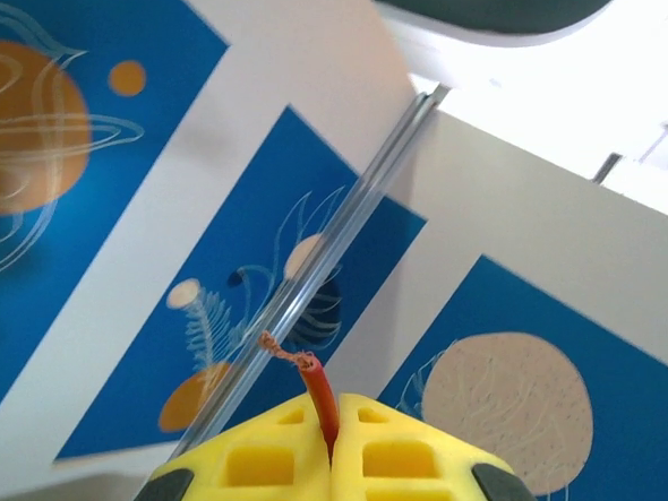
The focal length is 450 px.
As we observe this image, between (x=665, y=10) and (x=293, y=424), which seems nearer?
(x=293, y=424)

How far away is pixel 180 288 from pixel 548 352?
21.62 inches

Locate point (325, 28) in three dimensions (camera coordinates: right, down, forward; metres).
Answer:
(-0.011, -0.292, 0.585)

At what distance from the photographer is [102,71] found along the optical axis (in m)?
0.414

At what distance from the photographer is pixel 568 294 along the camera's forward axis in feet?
2.200

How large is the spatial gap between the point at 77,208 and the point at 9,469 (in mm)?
394

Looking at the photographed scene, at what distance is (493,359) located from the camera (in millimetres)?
692

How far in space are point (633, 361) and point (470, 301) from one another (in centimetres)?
23.3

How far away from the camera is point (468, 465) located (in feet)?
0.210

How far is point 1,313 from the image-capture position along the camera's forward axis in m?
0.463

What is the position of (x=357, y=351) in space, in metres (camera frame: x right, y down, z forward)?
(0.041, 0.178, 0.786)

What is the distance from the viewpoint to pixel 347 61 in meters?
0.647

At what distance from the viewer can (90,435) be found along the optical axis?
661mm

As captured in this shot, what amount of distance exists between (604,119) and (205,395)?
2.549m

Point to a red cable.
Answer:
[323, 396]

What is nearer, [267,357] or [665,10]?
[267,357]

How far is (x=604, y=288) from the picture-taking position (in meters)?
0.654

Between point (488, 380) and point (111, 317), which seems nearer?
point (111, 317)
